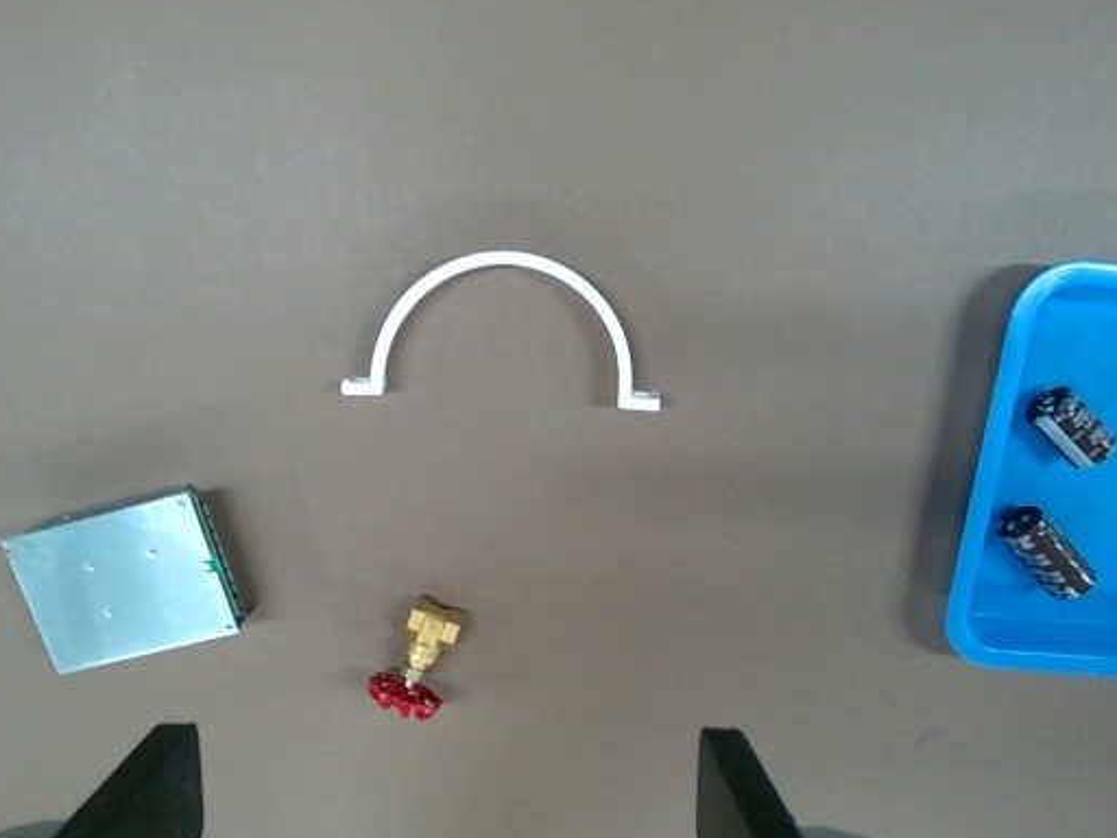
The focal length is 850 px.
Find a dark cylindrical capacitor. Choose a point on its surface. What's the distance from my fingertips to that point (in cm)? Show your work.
Where the fingertips would meet: at (449, 774), depth ≈ 16.4 cm
Dark cylindrical capacitor: at (1030, 533), depth ≈ 53.6 cm
Forward = object depth - fingertip depth = 53.6 - 16.4 = 37.2 cm
Right of the fingertips ≈ 34.8 cm
Down from the fingertips ≈ -1.2 cm
Distance = √(forward² + right² + down²) = √(37.2² + 34.8² + (-1.2)²) = 51.0 cm
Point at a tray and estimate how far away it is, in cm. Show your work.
Pixel: (1102, 330)
Edge pixels: (1070, 265), (1070, 671)
Size in pixels = 671 - 265 = 406 px
True size ≈ 26.5 cm
Distance from the camera = focal length · true size / size in pixels = 850 · 26.5 / 406 = 55.5 cm
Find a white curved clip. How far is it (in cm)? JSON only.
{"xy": [371, 385], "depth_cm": 52.1}
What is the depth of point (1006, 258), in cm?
52.3
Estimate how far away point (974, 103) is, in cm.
50.2
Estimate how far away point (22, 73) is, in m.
0.506
